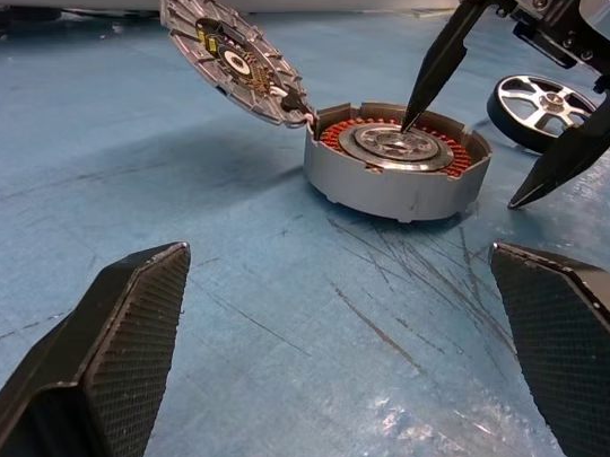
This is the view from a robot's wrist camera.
Depth estimate for the spoked rotor located at x=540, y=107, please. Report lengths in centimetres.
Answer:
32.7 cm
How much is the distance from the spoked rotor located at x=540, y=107 to the motor housing located at x=401, y=168 in centimetres?
Answer:
18.7 cm
I'd like to know which is nearer the camera: the motor housing located at x=401, y=168 or pixel x=284, y=300.
Answer:
pixel x=284, y=300
Tell me the distance from the viewpoint to pixel x=95, y=321. Report lengths in centimetres.
Answer:
6.8 cm
